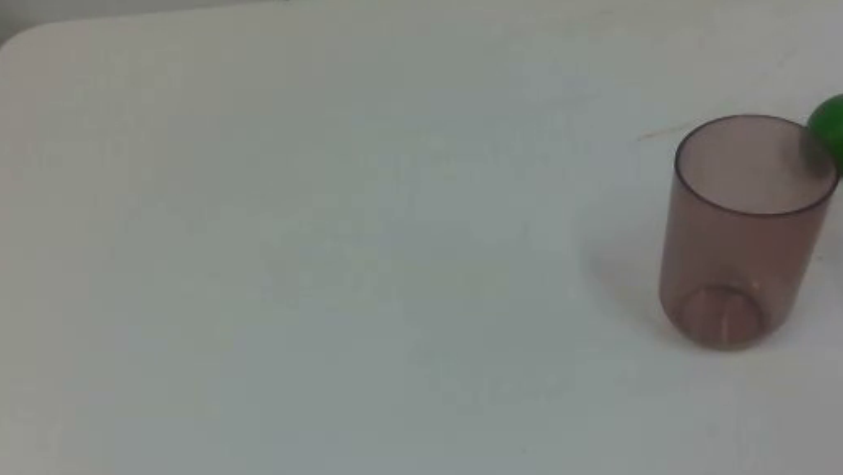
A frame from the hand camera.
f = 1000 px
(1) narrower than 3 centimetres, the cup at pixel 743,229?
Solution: No.
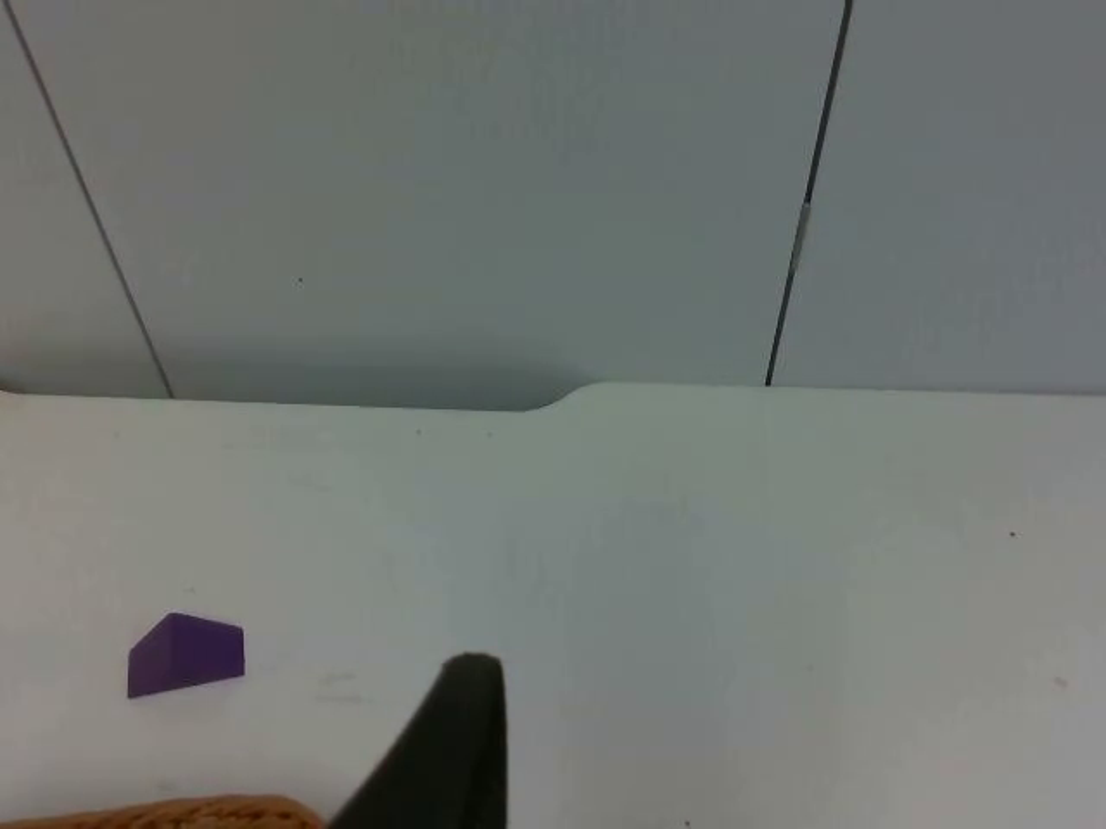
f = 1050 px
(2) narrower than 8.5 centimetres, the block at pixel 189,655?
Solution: Yes.
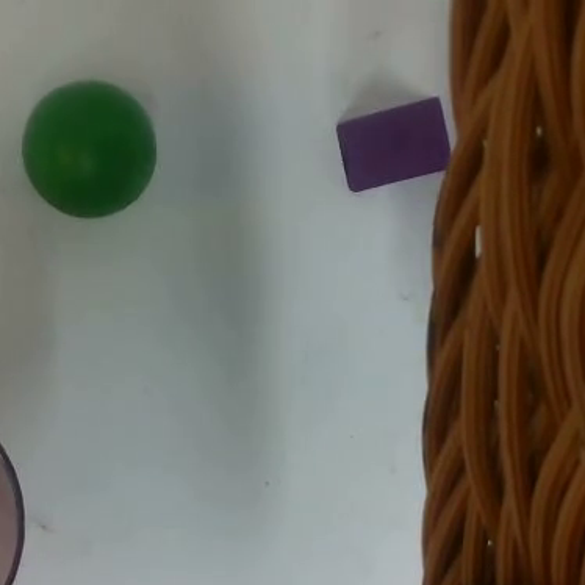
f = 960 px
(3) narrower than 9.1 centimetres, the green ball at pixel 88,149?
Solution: Yes.
